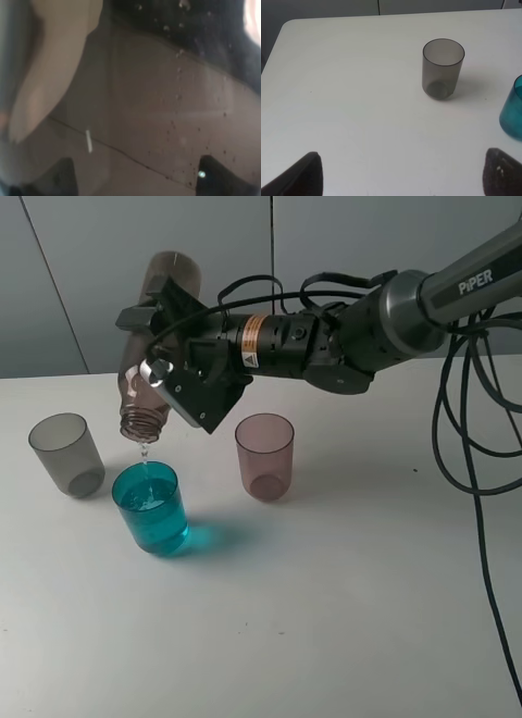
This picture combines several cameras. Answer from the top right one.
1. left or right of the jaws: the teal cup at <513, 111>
right
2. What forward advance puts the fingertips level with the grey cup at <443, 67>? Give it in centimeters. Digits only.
26.4
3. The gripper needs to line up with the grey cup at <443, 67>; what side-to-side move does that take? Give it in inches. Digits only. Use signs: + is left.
-3.7
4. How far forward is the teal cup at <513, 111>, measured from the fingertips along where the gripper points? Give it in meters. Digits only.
0.212
